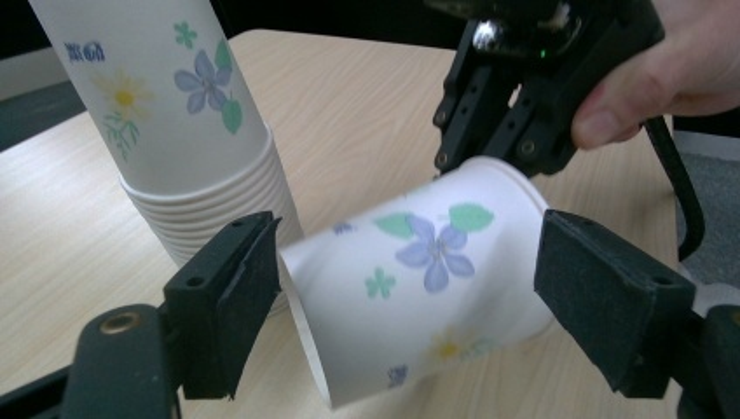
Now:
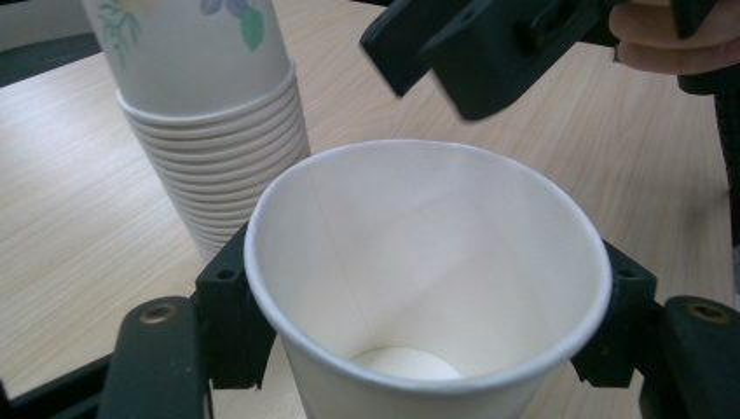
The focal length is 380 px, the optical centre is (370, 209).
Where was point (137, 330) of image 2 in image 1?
on the gripper
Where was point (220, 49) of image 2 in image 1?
[207, 138]
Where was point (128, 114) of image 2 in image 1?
[131, 195]
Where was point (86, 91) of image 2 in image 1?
[81, 150]
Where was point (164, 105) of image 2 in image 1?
[163, 187]
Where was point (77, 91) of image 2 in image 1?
[73, 150]
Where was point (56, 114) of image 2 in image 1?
[55, 175]
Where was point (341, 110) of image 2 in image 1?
[321, 148]
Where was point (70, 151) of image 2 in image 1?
[72, 211]
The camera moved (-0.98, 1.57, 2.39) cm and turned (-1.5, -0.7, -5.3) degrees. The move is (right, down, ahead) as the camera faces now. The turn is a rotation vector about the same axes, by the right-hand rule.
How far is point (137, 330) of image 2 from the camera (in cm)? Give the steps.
Same point in image 1: it moves with the camera, so can't triangulate
Depth ≈ 6.0 cm
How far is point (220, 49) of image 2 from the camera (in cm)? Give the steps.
Same point in image 1: (207, 138)
Lens distortion: small
With the camera's turn undone = (207, 138) rotated by (1.5, 0.7, 5.3) degrees = (219, 113)
Disparity in y = 113 - 49 = 64 px
Pixels from centre = 113 - 209 = -96 px
Depth = (focal length × move down - pixels from centre × move ahead) / disparity = (380 × 1.57 - (-96) × 2.39) / 64 = (596.6 - (-229.44)) / 64 = 826.04 / 64 = 12.9 cm
